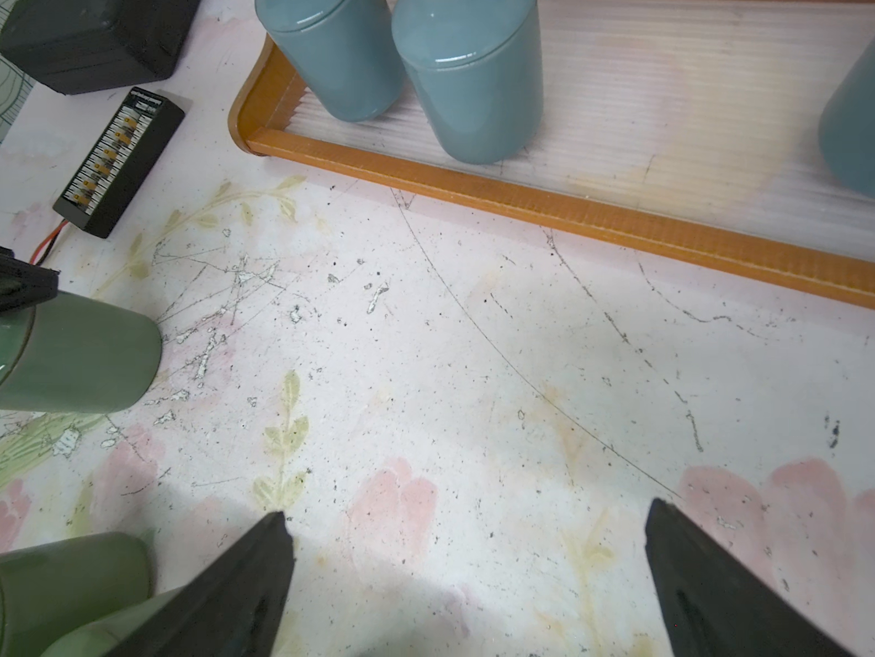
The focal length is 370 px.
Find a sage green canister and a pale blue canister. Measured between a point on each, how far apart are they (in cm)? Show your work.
Sage green canister: at (71, 354), depth ≈ 24.9 cm
Pale blue canister: at (468, 38), depth ≈ 17.1 cm
Difference in the image plane ≈ 30.3 cm
Depth difference = 24.9 - 17.1 = 7.8 cm
Distance = √(difference in the image plane² + depth difference²) = √(30.3² + 7.8²) = 31.3 cm
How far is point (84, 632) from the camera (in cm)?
16.8
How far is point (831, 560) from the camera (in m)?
0.164
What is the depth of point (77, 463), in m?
0.296
